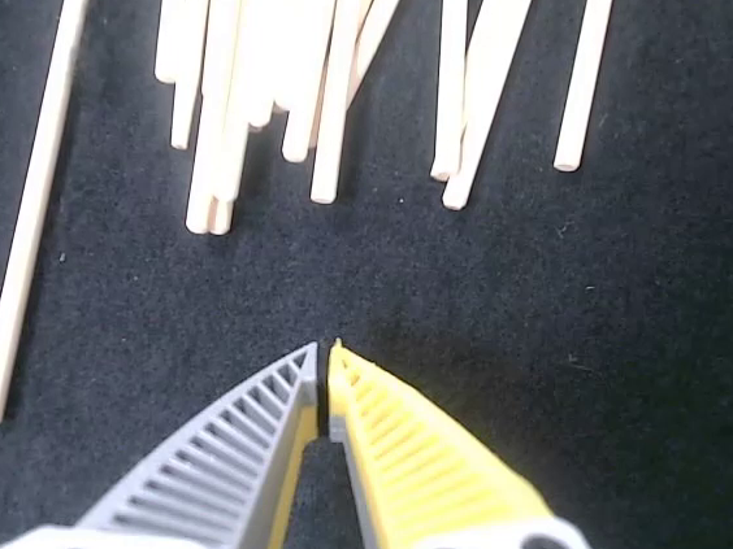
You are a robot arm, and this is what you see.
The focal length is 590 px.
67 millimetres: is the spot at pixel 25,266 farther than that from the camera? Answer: Yes
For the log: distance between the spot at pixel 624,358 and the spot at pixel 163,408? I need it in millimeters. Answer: About 112 millimetres
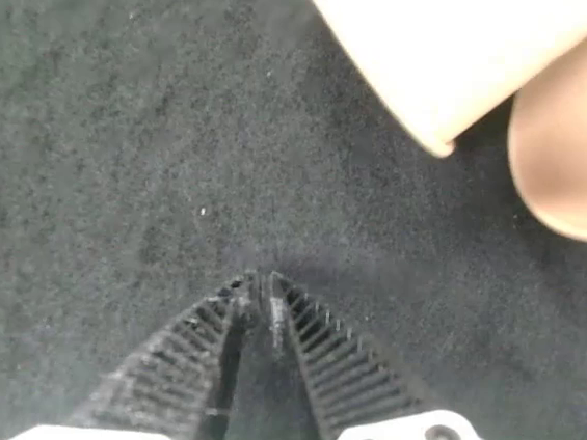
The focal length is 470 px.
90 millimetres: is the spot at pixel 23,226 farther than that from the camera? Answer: Yes
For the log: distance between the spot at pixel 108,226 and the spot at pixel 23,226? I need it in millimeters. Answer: About 22 millimetres
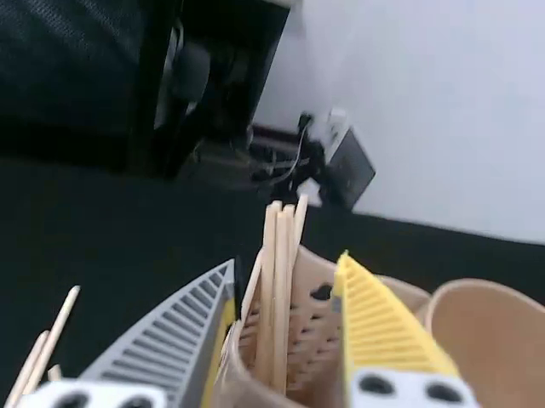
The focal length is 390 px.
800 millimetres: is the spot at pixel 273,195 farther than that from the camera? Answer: Yes
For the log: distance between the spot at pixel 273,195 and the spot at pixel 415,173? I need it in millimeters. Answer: About 665 millimetres
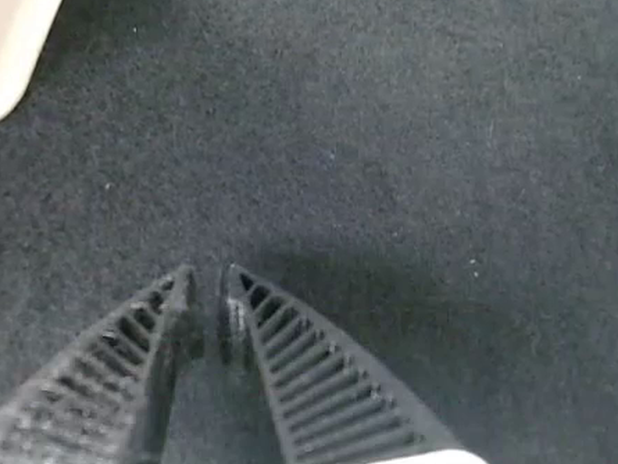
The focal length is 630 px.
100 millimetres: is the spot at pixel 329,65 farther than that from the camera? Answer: Yes
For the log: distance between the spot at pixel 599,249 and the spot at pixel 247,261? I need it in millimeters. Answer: About 83 millimetres
